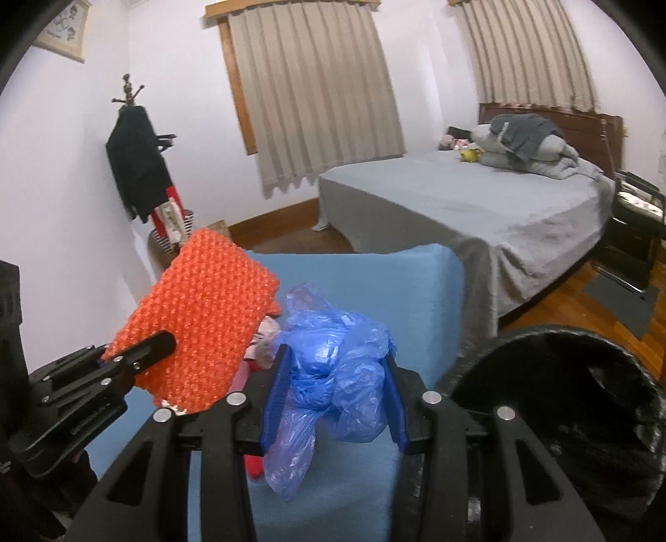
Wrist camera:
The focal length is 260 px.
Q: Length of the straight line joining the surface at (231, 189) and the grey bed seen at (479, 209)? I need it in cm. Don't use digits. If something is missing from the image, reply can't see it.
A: Two hundred twenty-seven centimetres
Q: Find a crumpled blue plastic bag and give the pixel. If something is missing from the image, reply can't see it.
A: (337, 367)
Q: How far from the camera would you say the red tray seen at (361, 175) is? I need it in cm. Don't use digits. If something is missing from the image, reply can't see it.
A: can't see it
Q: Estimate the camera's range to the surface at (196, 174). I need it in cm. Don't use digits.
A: Two hundred seven centimetres
